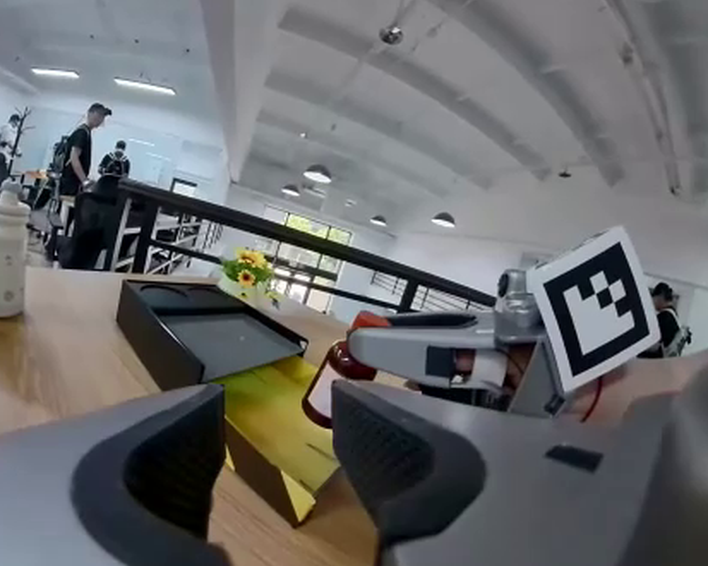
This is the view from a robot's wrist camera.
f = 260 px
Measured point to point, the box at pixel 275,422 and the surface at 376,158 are 5661 mm apart.
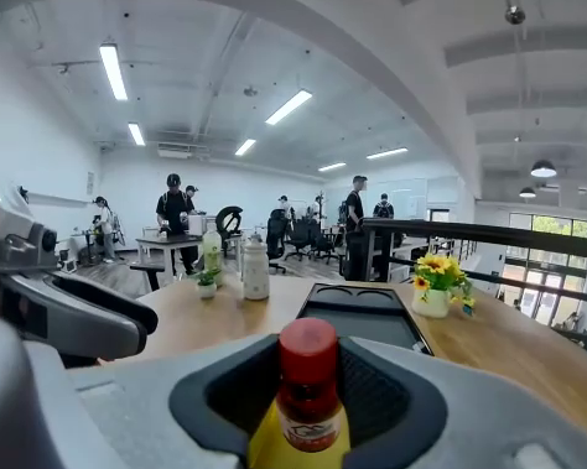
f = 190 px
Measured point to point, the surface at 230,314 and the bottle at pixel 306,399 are 407 mm apart.
